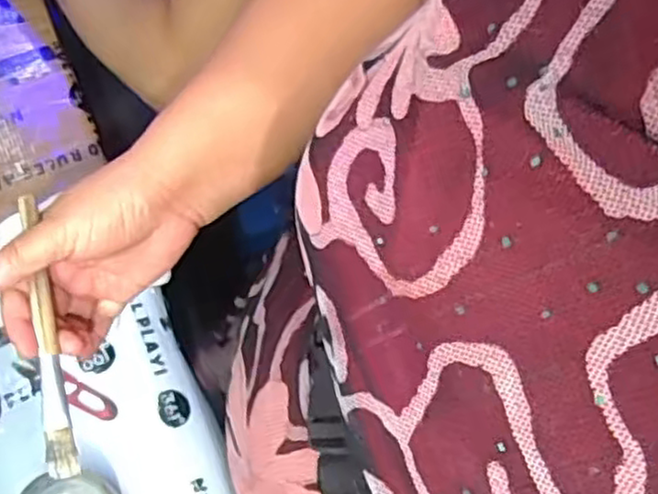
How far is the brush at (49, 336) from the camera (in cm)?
39.5
